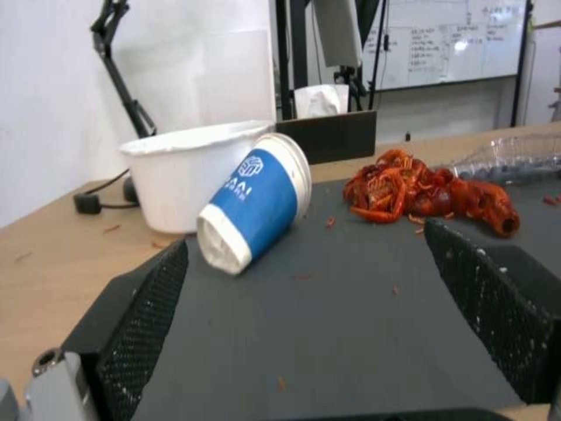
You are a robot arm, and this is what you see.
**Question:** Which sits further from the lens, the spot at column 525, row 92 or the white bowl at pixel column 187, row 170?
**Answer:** spot at column 525, row 92

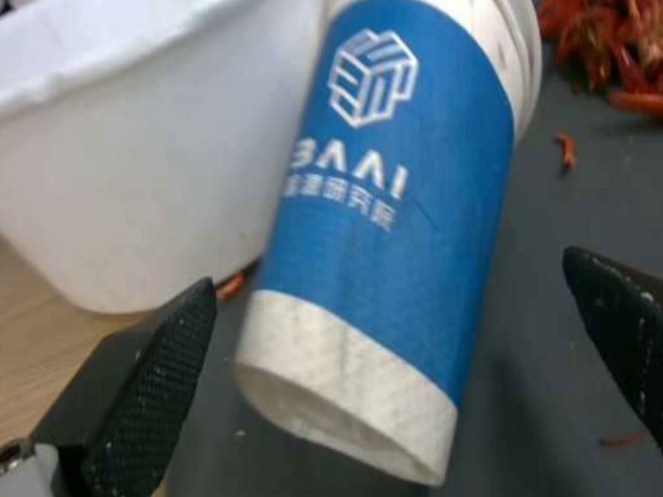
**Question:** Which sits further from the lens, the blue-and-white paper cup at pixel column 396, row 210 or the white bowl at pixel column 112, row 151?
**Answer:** white bowl

